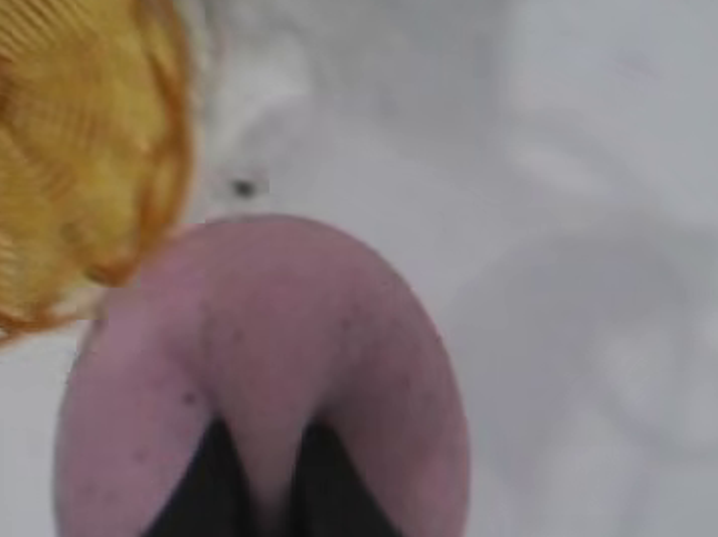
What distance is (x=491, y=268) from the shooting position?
25.5 centimetres

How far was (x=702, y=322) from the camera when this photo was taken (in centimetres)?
25.7

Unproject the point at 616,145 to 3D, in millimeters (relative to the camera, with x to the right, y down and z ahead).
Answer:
(60, -29, 248)

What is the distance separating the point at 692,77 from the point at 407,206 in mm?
71

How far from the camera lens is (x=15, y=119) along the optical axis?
0.779 ft

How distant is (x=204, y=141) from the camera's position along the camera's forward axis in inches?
9.80

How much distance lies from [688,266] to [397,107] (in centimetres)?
7.9

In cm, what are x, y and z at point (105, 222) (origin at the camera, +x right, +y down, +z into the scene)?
(-5.7, -1.0, 22.9)

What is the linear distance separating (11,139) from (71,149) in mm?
16

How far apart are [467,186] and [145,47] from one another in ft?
0.277

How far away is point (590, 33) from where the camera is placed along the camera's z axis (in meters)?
0.242

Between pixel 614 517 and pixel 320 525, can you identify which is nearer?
pixel 320 525

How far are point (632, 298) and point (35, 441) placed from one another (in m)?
0.156

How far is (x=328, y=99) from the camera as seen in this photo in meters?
0.247

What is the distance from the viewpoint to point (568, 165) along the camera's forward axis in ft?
0.817

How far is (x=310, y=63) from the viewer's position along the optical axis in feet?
0.803

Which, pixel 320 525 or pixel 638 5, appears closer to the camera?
pixel 320 525

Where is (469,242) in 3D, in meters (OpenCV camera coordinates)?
(0.027, -0.006, 0.253)

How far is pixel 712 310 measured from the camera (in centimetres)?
25.6
